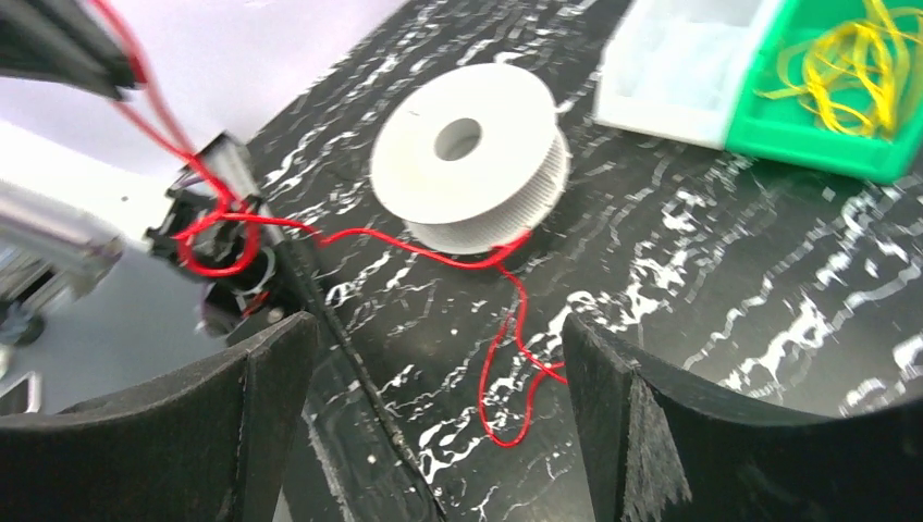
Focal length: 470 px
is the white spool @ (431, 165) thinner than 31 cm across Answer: yes
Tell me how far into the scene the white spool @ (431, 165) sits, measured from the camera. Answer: ~0.475 m
